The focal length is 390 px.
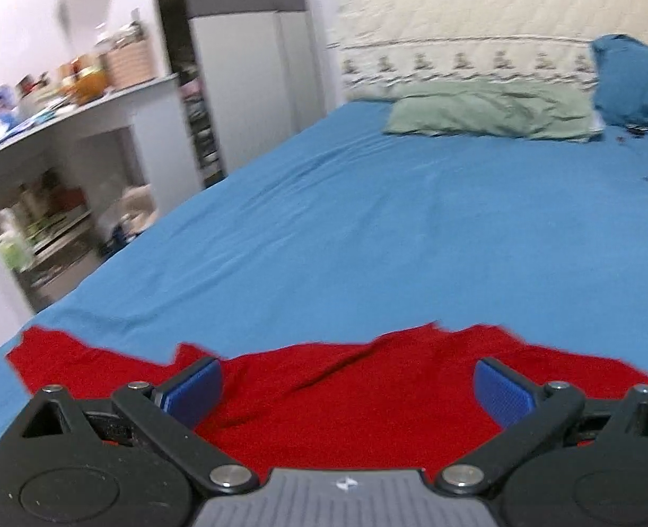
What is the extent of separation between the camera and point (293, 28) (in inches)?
58.29

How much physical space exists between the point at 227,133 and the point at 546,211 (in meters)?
1.093

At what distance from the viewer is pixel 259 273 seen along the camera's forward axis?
1.786 ft

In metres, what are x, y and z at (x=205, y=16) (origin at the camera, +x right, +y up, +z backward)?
(-0.408, 0.832, -1.098)

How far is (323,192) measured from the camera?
31.27 inches

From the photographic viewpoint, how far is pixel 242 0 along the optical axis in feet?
3.977

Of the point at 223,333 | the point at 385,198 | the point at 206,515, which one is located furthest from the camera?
the point at 385,198

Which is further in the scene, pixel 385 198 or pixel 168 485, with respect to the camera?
pixel 385 198

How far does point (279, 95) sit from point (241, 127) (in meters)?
0.257

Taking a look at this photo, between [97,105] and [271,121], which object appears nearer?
[97,105]

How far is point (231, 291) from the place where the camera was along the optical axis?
51.4 centimetres

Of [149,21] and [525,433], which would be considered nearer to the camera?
[525,433]

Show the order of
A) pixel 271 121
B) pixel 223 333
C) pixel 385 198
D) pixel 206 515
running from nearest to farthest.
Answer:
pixel 206 515
pixel 223 333
pixel 385 198
pixel 271 121

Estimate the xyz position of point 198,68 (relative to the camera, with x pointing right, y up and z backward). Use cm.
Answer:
(-42.0, 64.2, -114.1)

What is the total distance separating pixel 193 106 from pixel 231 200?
554 millimetres

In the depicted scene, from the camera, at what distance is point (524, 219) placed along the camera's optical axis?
0.554 m

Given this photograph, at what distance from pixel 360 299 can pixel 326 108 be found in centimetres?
150.5

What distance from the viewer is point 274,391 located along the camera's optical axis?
33.5 cm

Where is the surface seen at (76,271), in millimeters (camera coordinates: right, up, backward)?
(-821, -21, -1120)

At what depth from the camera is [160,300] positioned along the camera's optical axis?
0.522 m

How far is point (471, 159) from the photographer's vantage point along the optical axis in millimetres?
854

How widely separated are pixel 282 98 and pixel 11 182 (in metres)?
1.088

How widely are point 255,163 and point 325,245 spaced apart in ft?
1.827
